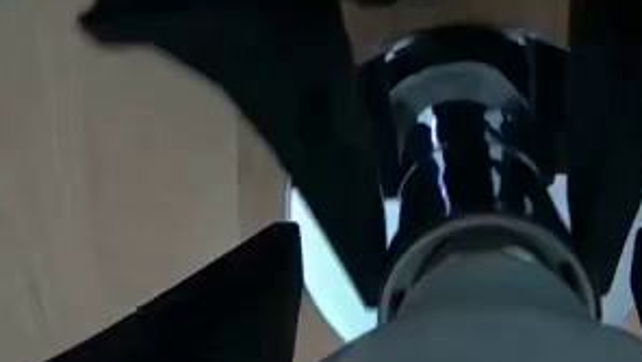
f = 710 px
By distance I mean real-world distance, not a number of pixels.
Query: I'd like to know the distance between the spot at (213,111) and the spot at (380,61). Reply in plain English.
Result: My estimate is 51mm.
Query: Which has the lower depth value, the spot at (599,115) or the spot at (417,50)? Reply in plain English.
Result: I'd say the spot at (599,115).
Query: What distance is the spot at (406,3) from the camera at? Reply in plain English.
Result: About 185mm from the camera.
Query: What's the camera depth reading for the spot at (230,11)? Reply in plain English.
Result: Looks like 86mm.
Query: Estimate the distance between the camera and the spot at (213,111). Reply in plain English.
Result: Around 200mm.
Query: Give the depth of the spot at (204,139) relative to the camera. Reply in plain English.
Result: 203mm.
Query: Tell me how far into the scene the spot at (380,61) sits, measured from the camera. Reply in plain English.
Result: Its depth is about 178mm.
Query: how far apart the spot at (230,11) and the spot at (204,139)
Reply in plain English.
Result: Just about 119mm.
